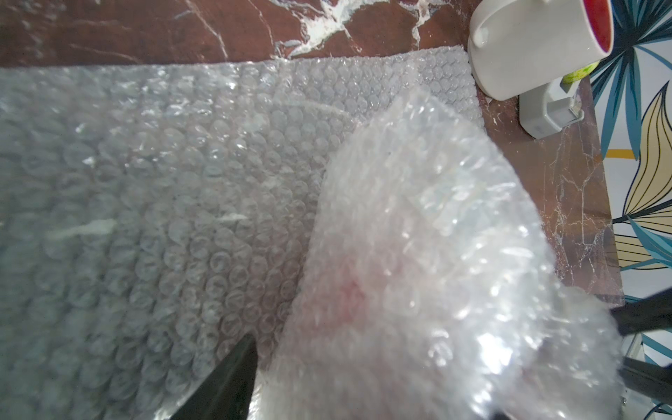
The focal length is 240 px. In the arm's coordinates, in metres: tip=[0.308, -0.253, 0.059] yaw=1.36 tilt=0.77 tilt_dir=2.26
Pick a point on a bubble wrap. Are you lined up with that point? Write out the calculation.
Bubble wrap: at (162, 167)
Where the gripper would land if it went straight down: (297, 314)
Gap right in the image ≈ -0.065 m
Gap up in the image ≈ 0.070 m
Image right, in the arm's axes = (cos(yaw), sin(yaw)) = (cos(1.36), sin(1.36)) = (0.209, 0.978)
Image up, in the arm's axes = (-sin(yaw), cos(yaw)) = (-0.978, 0.209)
Move = gap right × image right + gap up × image up = -0.065 × (0.209, 0.978) + 0.070 × (-0.978, 0.209) = (-0.082, -0.049) m
Goal = tip + move = (0.308, -0.253) + (-0.082, -0.049) = (0.226, -0.302) m
Length of the move = √((-0.082)² + (-0.049)²) = 0.096 m
Lined up (within 0.02 m)? 0.096 ≥ 0.02, so no
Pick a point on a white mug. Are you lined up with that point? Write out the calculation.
White mug: at (533, 40)
Where the gripper would land if it went straight down: (297, 314)
Gap right in the image ≈ 0.178 m
Gap up in the image ≈ 0.187 m
Image right, in the arm's axes = (cos(yaw), sin(yaw)) = (cos(1.36), sin(1.36)) = (0.209, 0.978)
Image up, in the arm's axes = (-sin(yaw), cos(yaw)) = (-0.978, 0.209)
Move = gap right × image right + gap up × image up = 0.178 × (0.209, 0.978) + 0.187 × (-0.978, 0.209) = (-0.146, 0.213) m
Goal = tip + move = (0.308, -0.253) + (-0.146, 0.213) = (0.162, -0.040) m
Length of the move = √((-0.146)² + 0.213²) = 0.258 m
Lined up (within 0.02 m)? 0.258 ≥ 0.02, so no
